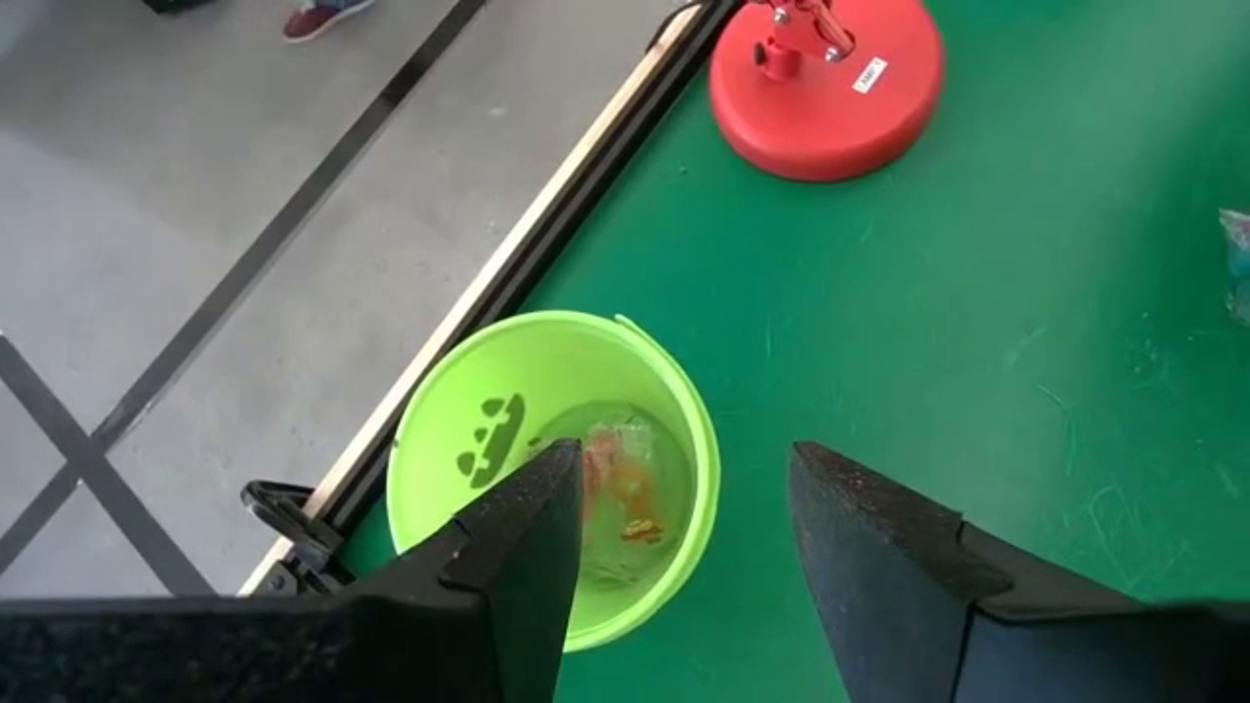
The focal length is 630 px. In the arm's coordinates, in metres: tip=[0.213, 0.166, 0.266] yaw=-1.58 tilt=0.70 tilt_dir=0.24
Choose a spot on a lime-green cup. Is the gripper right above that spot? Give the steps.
Lime-green cup: pixel (420, 440)
Spot straight below the gripper: (747, 540)
Offset right in the picture: about -0.149 m
Offset up in the picture: about 0.043 m
Picture right, in the arm's axes = (cos(yaw), sin(yaw)) = (cos(-1.58), sin(-1.58)) = (-0.009, -1.000)
Picture up, in the arm's axes = (-sin(yaw), cos(yaw)) = (1.000, -0.009)
Move = offset right * picture right + offset up * picture up = -0.149 * (-0.009, -1.000) + 0.043 * (1.000, -0.009) = (0.044, 0.149) m
New position = tip + move = (0.213, 0.166) + (0.044, 0.149) = (0.257, 0.315) m
Distance to move = sqrt(0.044^2 + 0.149^2) = 0.155 m
Lined up (within 0.02 m)? 0.155 >= 0.02, so no
